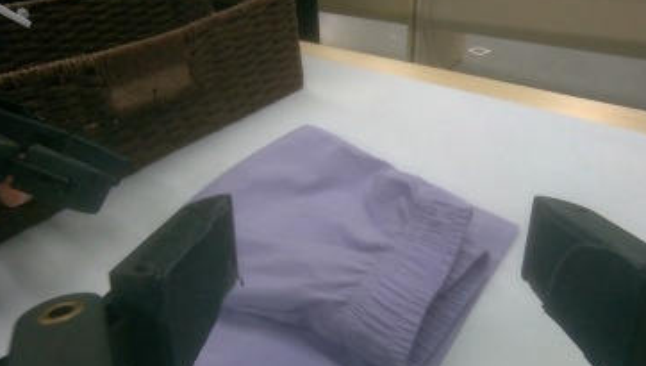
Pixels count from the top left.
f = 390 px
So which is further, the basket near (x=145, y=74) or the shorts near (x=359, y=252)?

the basket

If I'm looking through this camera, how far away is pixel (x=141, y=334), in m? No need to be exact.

approximately 0.07 m

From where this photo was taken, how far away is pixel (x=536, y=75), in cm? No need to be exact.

approximately 203 cm

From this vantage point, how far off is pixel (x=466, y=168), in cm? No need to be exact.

approximately 34 cm

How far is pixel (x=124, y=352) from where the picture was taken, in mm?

approximately 65 mm

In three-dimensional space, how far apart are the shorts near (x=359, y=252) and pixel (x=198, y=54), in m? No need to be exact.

approximately 0.27 m

